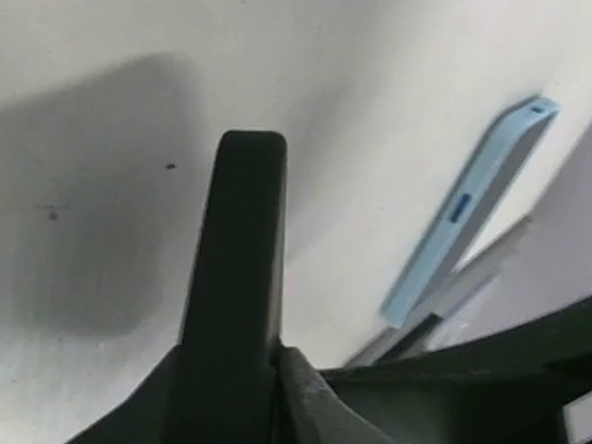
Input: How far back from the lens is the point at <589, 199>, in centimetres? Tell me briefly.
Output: The point at <589, 199> appears at a camera distance of 70.8cm.
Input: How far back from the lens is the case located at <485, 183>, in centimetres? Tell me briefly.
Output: The case located at <485, 183> appears at a camera distance of 36.8cm.
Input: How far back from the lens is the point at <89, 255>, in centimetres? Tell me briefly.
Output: The point at <89, 255> appears at a camera distance of 14.8cm.
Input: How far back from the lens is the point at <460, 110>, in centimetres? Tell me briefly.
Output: The point at <460, 110> appears at a camera distance of 29.9cm.
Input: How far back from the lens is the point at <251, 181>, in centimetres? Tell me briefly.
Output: The point at <251, 181> appears at a camera distance of 12.8cm.
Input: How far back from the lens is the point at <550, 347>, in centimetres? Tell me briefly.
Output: The point at <550, 347> appears at a camera distance of 19.6cm.
